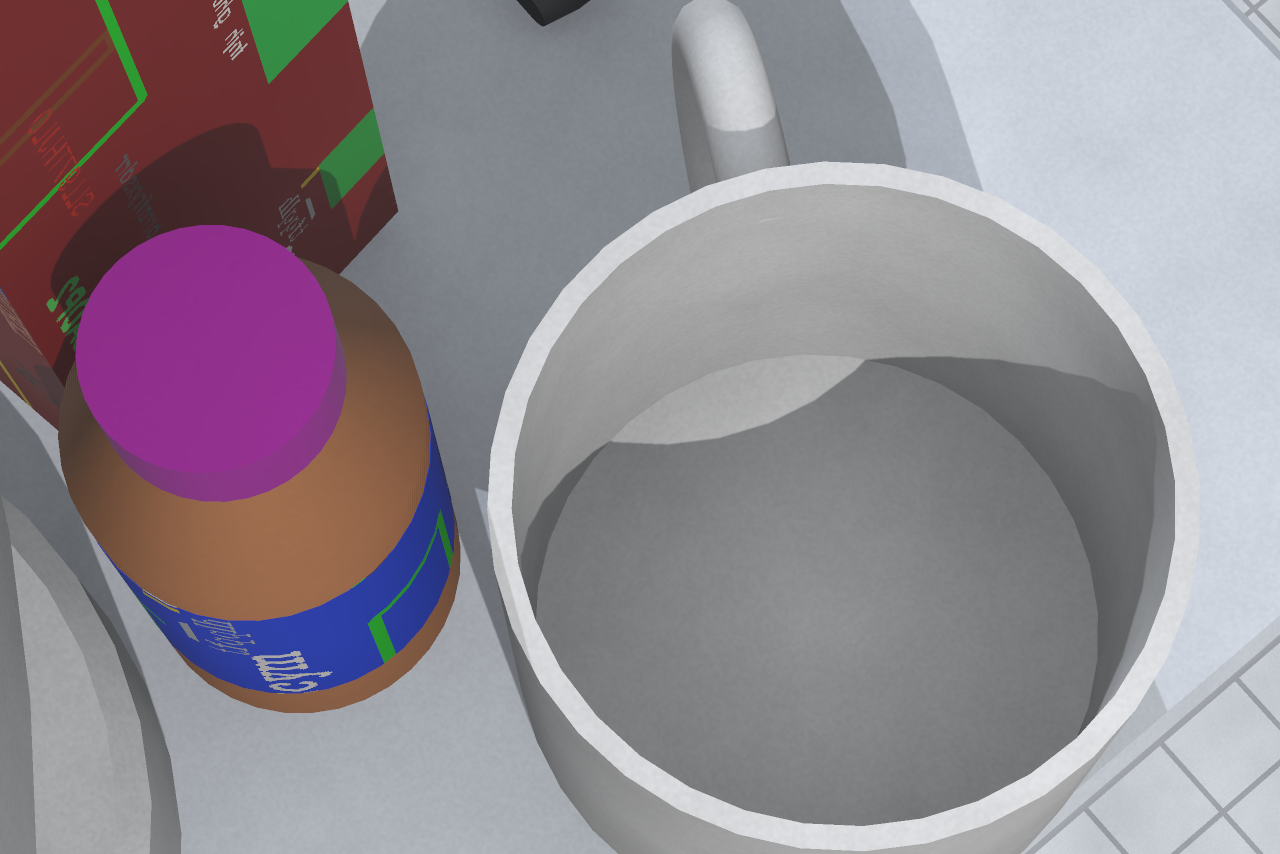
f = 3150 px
**Question:** What's the distance to the surface at column 197, row 42 from the camera position? Roughly is fine. Reply in plain English.
**Answer:** The depth is 37 centimeters.

**Question:** Say whether the surface at column 1061, row 848 sits closer to the lens than the bottle at column 261, row 468 does. (Y/N)
**Answer:** N

**Question:** Which one is more distant from the lens: the surface at column 1234, row 367 or the surface at column 915, row 187? Reply in plain English.
**Answer:** The surface at column 1234, row 367.

**Question:** How far into the scene is the surface at column 766, row 485, counting from the camera? Roughly is fine. Reply in plain English.
**Answer:** Around 46 centimeters.

